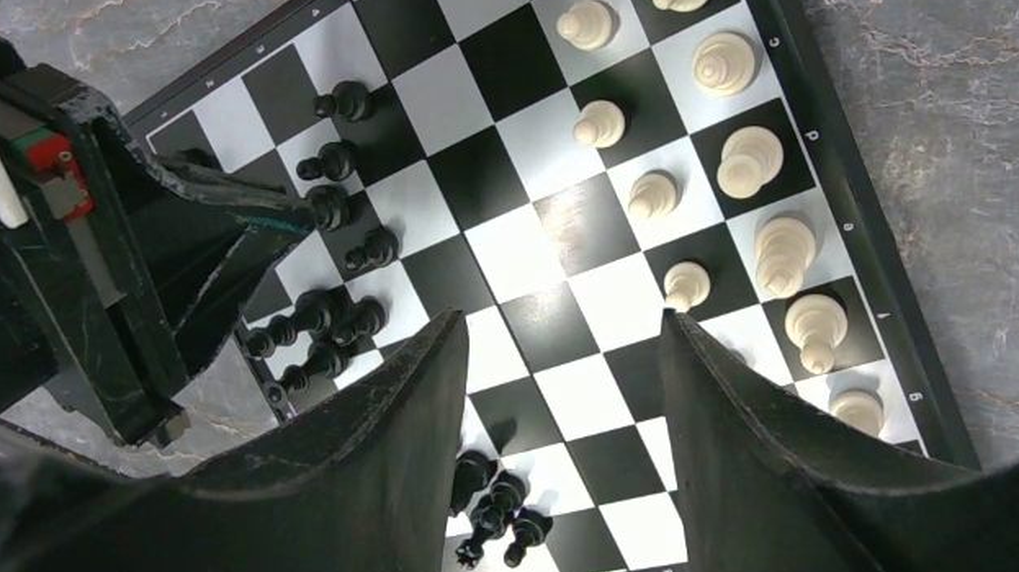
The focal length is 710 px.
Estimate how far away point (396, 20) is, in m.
0.26
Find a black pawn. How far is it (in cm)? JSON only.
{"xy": [345, 103], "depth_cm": 26.8}
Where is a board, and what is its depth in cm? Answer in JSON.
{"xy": [427, 22], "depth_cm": 25.4}
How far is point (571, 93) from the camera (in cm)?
24.4
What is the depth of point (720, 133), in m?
0.23
